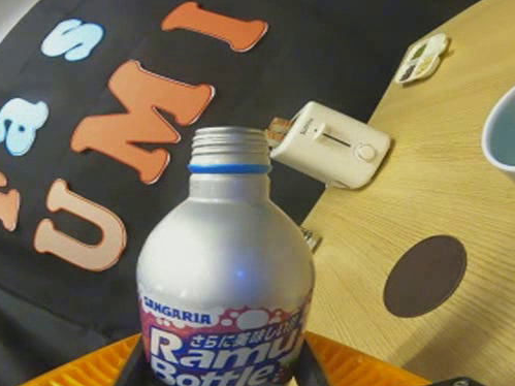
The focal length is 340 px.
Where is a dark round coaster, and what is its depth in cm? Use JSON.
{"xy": [428, 270], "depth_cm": 29.4}
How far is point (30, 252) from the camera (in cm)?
104.0
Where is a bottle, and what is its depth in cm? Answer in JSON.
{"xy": [226, 276], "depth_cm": 10.1}
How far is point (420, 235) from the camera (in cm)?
33.7
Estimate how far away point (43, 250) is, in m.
1.029
